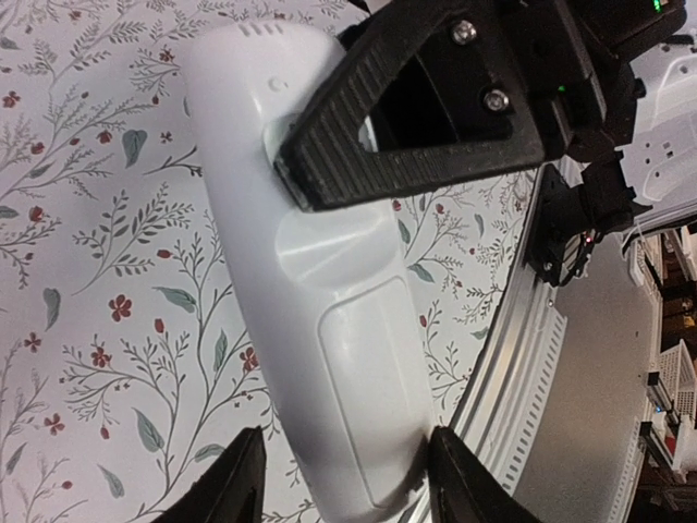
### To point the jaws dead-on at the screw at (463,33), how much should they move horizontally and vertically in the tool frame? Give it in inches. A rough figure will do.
right by 1 inch, up by 4 inches

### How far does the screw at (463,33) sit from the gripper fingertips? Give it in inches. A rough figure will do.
5 inches

